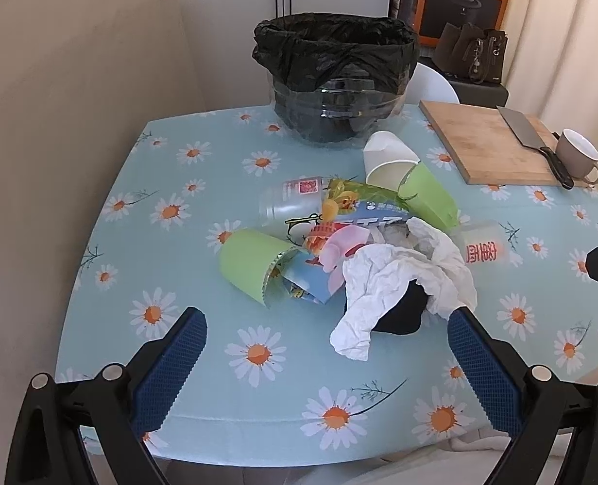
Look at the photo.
The range from the camera to the spot at column 398, row 115 is 0.53 m.
The spot at column 266, row 404 appears at a camera distance of 0.25 m.
Looking through the camera, the spot at column 422, row 230 is about 0.28 m away.
Of the spot at column 168, row 357 and the spot at column 257, row 286, nearest the camera position is the spot at column 168, row 357.
